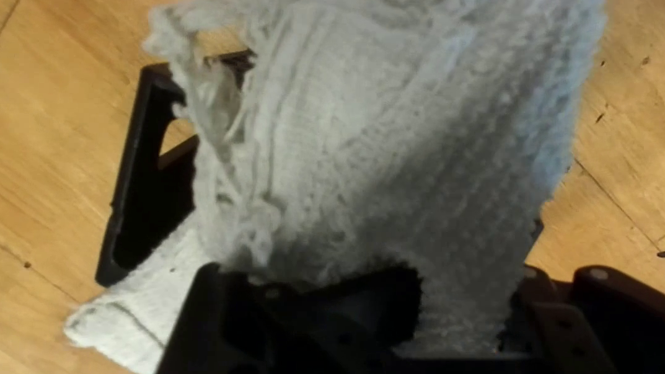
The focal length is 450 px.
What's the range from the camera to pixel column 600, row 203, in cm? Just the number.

27.8

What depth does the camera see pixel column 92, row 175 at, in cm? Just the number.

29.6

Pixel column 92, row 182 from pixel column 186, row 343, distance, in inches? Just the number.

9.4

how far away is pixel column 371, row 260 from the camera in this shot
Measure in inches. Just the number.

5.1

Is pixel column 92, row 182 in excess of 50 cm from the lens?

no

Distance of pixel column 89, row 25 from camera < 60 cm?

yes

